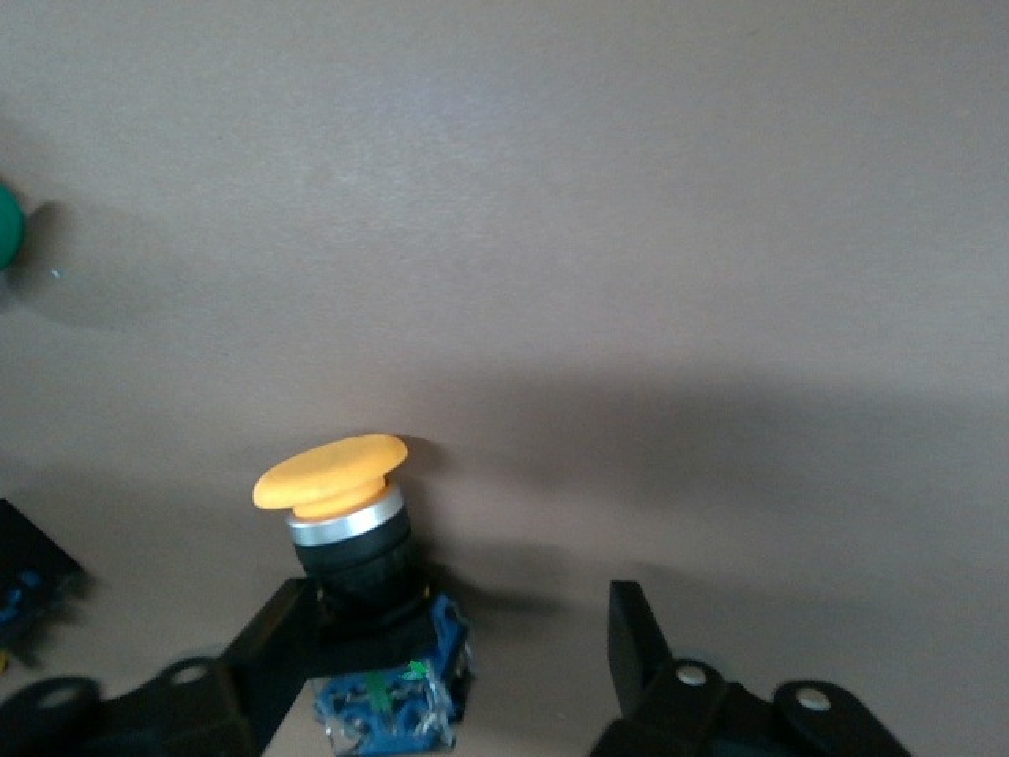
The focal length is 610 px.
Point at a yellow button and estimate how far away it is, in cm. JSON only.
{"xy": [335, 480], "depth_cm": 14.9}
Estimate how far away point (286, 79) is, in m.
0.163
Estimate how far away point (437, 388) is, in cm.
16.9
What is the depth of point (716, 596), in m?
0.170
